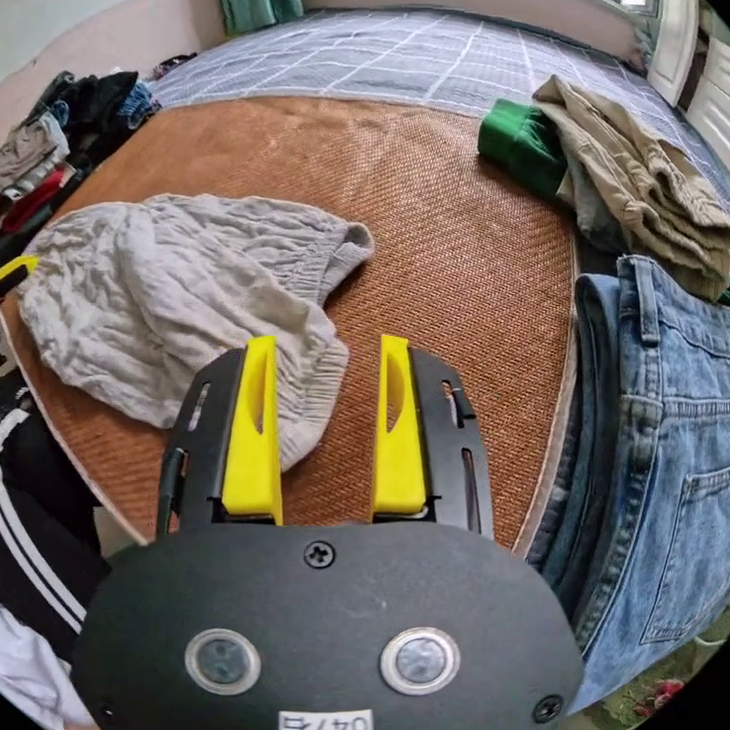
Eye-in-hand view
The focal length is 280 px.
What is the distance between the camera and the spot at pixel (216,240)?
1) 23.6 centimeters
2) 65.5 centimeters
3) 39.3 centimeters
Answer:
1
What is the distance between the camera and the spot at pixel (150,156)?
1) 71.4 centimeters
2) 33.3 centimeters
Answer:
2
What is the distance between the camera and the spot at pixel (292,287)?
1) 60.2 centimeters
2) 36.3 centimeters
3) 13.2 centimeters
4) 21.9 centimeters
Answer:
4
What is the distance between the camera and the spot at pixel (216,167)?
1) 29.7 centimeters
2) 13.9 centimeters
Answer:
1
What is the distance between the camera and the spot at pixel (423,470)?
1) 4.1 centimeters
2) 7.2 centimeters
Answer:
2
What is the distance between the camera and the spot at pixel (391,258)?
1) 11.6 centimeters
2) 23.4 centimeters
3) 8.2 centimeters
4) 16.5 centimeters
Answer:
2
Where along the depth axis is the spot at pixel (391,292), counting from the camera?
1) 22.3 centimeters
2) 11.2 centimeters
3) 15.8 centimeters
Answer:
1
